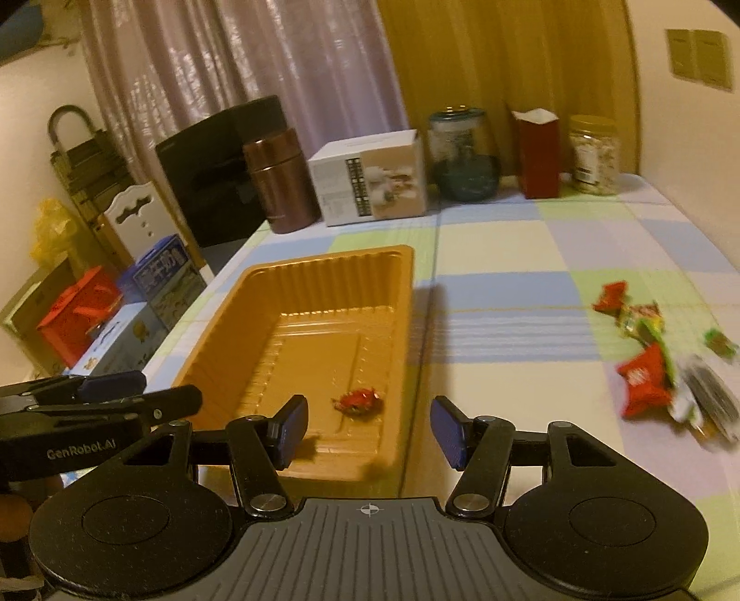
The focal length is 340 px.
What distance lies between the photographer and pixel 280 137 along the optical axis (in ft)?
1.847

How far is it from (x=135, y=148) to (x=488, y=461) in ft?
7.927

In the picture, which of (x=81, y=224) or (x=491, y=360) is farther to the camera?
(x=81, y=224)

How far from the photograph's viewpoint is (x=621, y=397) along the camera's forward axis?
231mm

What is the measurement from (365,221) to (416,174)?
0.422ft

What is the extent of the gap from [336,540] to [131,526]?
0.121 ft

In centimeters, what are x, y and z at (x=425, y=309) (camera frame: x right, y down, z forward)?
(6.5, -1.2, 38.9)

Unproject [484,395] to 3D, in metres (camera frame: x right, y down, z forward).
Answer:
(0.100, 0.064, 0.280)

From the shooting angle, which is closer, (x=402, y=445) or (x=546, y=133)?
(x=402, y=445)

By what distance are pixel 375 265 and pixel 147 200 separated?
1.396 meters

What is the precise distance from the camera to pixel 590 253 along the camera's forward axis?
0.387 m

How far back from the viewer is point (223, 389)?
32.9cm

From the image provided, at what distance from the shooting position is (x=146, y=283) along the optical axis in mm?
797

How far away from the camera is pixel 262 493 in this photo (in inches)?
2.36

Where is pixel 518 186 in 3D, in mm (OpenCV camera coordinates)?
(291, -260, 592)

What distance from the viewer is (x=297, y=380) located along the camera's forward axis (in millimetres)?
350

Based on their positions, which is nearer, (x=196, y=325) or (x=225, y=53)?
(x=196, y=325)

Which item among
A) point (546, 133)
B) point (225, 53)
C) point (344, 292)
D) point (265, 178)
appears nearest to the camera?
point (344, 292)

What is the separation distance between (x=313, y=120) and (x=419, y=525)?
1.682m

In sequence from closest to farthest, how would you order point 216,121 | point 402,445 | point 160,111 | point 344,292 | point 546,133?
point 402,445
point 344,292
point 546,133
point 216,121
point 160,111

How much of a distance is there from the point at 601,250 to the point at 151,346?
0.999m

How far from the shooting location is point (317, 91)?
1.311 m

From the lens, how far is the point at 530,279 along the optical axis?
0.381 metres
